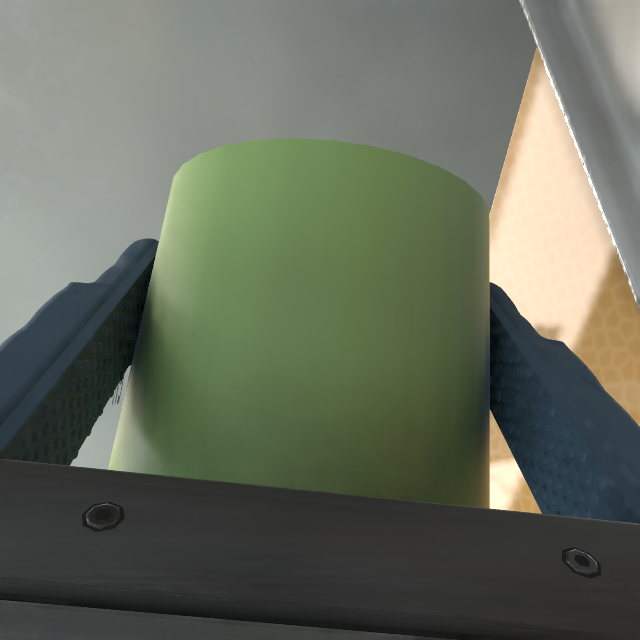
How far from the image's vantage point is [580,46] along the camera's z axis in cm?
24.6

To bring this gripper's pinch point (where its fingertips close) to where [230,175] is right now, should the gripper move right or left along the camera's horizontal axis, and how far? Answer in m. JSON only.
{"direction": "left", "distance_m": 0.021}

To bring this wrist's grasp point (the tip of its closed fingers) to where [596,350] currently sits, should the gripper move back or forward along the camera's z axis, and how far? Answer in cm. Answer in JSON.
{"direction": "forward", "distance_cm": 5.2}

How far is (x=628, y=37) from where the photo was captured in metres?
0.228

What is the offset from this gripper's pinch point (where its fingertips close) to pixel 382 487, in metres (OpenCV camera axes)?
(0.014, 0.045, -0.082)

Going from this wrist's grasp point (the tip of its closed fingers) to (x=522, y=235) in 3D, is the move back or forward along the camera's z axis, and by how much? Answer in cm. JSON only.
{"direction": "forward", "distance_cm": 8.9}

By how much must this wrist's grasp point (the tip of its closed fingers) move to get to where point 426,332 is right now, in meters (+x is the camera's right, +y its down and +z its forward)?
(0.026, 0.013, -0.070)

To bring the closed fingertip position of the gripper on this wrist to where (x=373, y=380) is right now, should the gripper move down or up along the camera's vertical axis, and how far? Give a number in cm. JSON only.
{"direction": "down", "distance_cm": 2.3}

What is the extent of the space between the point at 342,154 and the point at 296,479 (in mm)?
76

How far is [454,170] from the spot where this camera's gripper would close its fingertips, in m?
1.063

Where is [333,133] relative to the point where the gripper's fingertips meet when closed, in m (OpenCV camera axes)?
(0.025, -0.325, 0.851)

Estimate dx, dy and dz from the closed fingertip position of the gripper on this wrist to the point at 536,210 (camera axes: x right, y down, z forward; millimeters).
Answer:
(106, -43, 78)

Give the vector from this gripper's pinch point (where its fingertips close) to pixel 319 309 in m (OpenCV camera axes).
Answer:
(0.001, 0.007, -0.076)

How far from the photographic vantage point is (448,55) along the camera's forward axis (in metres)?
1.060

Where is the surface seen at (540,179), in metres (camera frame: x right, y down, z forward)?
(0.105, -0.067, 0.282)

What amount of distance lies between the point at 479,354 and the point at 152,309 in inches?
3.38

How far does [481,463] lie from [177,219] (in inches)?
3.97

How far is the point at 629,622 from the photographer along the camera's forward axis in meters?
0.066

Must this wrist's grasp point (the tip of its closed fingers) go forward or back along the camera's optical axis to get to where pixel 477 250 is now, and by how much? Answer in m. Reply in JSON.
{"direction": "back", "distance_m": 0.050}

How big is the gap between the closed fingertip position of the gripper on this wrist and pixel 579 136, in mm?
120
